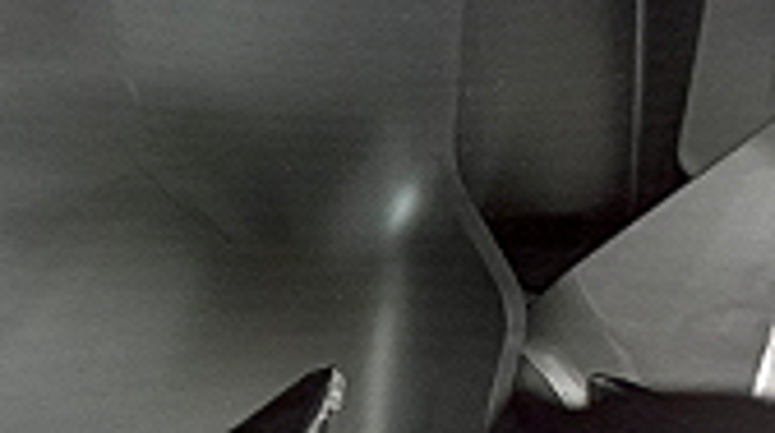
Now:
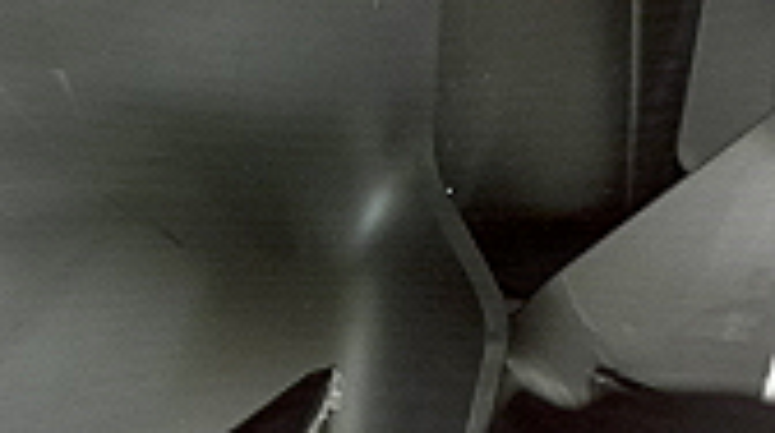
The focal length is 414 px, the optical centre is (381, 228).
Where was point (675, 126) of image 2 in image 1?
[679, 131]
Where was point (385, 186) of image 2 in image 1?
[410, 185]
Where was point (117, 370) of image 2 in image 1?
[160, 356]
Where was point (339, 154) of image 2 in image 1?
[367, 154]
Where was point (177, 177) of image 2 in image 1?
[220, 173]
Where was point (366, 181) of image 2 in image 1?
[392, 180]
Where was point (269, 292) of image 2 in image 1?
[300, 284]
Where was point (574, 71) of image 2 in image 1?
[583, 77]
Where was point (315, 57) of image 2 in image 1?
[348, 62]
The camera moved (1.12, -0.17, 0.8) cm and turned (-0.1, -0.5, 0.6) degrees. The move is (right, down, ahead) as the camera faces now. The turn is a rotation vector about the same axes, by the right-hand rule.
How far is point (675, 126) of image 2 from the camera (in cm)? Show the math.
Match in image 1: (679, 131)
Lens distortion: small
Without the rotation = (679, 131) rotated by (0.1, 0.5, -0.6) degrees = (684, 126)
Disparity in x = 684 - 675 = 9 px, too small to triangulate
Depth by eye ≈ 26.0 cm
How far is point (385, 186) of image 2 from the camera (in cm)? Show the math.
Match in image 1: (410, 185)
Lens distortion: small
Without the rotation = (410, 185) rotated by (0.1, 0.5, -0.6) degrees = (413, 184)
Disparity in x = 413 - 385 = 28 px
Pixels from centre = 413 - 381 = 32 px
Depth = (focal length * move right - pixels from centre * move ahead) / disparity = (414 * 1.12 - 32 * 0.8) / 28 = (463.68 - 25.6) / 28 = 438.08 / 28 = 15.6 cm
